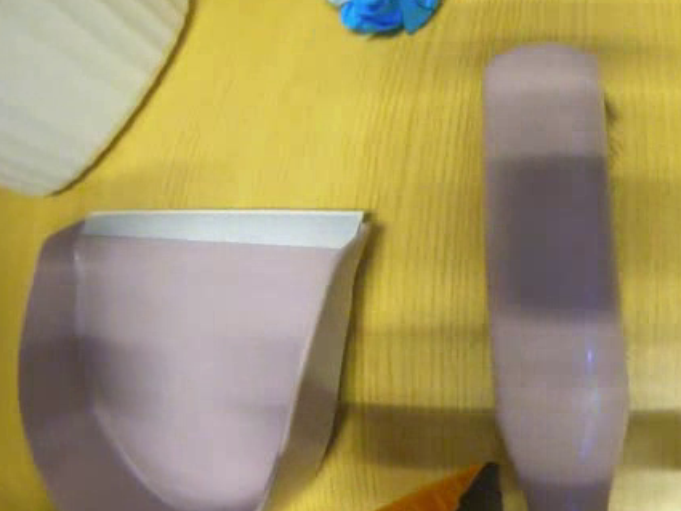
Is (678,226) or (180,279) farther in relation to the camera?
(180,279)

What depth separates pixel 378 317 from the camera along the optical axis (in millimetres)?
187

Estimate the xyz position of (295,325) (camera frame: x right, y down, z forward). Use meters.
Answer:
(-0.019, 0.030, 0.199)

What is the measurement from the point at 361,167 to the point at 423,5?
0.295ft

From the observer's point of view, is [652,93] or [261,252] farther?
[261,252]

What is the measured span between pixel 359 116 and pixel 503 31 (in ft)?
0.242

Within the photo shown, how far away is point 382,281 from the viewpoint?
189mm

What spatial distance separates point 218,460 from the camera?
20.7 centimetres

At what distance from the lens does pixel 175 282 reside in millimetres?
236

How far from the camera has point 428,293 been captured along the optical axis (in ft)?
0.590

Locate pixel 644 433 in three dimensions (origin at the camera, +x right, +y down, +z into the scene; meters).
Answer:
(0.093, 0.067, 0.134)

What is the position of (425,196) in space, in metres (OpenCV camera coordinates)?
(0.031, -0.025, 0.189)

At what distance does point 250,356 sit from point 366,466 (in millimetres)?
67

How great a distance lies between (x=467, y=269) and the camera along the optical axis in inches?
6.90

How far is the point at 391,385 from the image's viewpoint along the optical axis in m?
0.179

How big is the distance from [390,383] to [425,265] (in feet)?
0.163

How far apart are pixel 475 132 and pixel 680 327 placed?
0.368ft

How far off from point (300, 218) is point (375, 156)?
4.1cm

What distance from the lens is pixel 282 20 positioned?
257 mm

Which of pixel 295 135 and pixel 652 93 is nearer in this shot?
pixel 652 93

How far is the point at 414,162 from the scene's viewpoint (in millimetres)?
195
